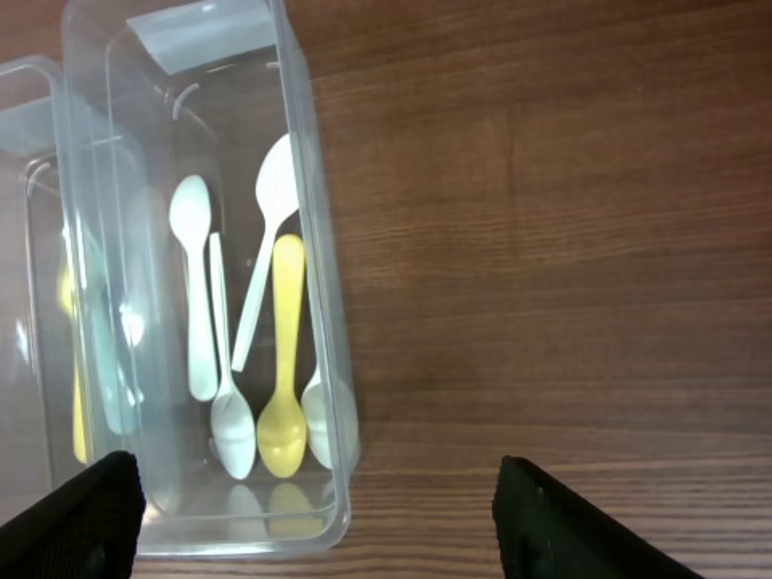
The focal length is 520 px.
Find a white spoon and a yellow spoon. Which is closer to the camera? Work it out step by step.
White spoon: pixel (190, 201), depth ≈ 37.5 cm
Yellow spoon: pixel (280, 423), depth ≈ 34.0 cm
Depths: 34.0 < 37.5
Closer: yellow spoon
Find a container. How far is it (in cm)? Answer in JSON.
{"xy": [177, 95], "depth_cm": 39.1}
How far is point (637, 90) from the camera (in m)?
0.318
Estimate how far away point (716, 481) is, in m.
0.292
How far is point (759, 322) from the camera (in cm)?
29.3
